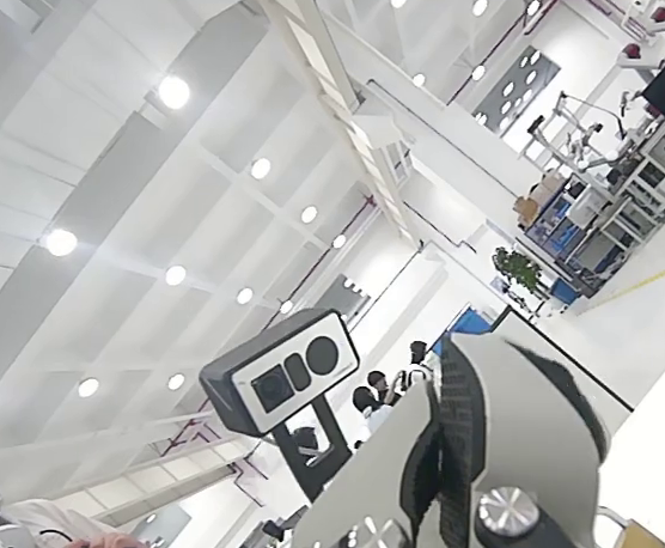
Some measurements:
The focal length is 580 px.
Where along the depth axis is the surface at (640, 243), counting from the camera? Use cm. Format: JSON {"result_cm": 538.1}
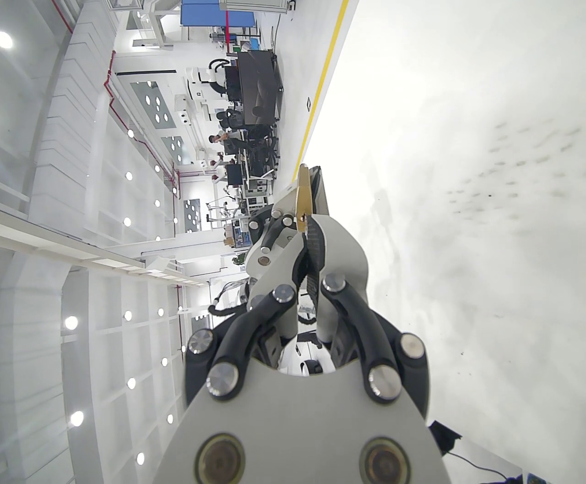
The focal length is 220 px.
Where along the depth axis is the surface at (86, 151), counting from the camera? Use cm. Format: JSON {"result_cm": 308.2}
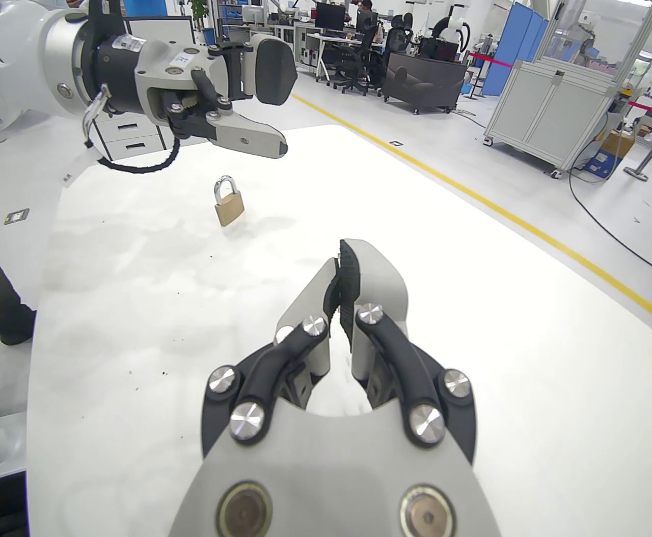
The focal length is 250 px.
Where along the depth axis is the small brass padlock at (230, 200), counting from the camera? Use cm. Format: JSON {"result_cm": 34.8}
